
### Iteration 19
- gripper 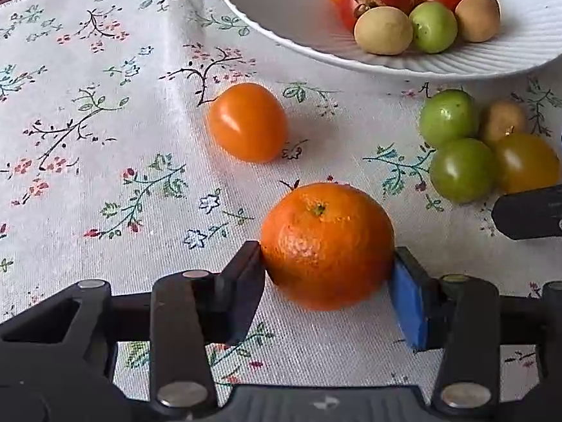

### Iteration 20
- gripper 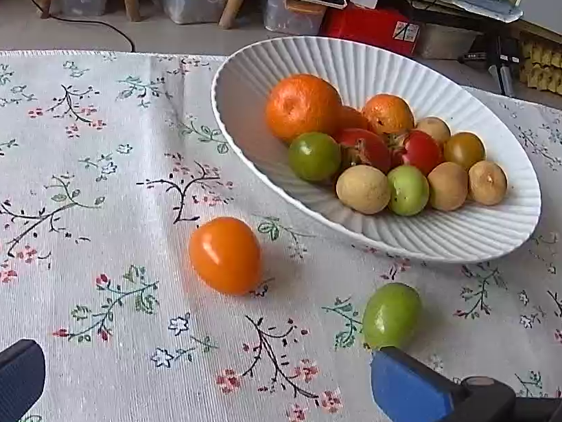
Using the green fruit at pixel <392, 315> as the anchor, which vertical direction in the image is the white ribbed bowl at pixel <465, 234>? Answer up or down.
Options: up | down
up

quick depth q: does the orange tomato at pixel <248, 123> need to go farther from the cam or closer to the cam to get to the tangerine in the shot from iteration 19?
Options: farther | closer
closer

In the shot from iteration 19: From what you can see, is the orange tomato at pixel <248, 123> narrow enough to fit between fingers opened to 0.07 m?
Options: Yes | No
Yes

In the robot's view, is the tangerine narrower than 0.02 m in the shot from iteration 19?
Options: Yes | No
No

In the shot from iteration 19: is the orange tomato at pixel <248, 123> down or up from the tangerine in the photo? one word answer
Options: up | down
up

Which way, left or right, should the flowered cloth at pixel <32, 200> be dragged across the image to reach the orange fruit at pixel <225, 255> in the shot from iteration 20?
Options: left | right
right

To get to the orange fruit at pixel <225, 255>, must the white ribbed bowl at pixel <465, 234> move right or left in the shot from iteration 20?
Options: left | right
left

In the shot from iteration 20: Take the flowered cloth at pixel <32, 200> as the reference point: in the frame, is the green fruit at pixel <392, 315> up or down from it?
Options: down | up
down

